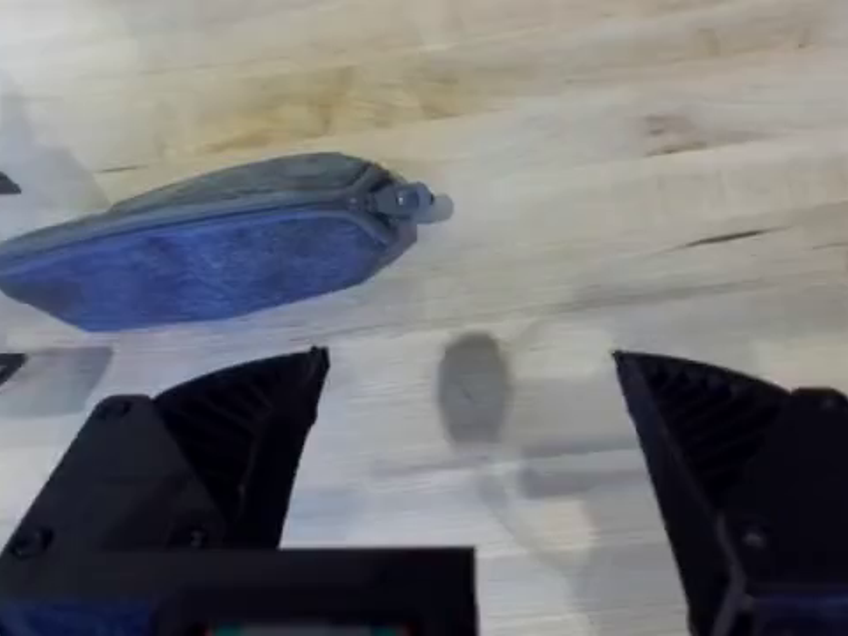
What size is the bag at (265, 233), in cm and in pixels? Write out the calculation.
Actual size ~ 24.5 cm
Endpoints: (13, 297), (430, 192)
Apparent size = sqrt((430 - 13)**2 + (297 - 192)**2) = 430 px
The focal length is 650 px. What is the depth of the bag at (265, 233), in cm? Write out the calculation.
Distance from the camera = focal length * actual size / apparent size = 650 * 24.5 / 430 = 37.0 cm
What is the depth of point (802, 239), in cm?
39.9
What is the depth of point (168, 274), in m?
0.370
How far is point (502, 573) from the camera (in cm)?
40.1
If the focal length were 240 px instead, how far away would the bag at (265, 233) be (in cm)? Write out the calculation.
Distance from the camera = focal length * actual size / apparent size = 240 * 24.5 / 430 = 13.7 cm
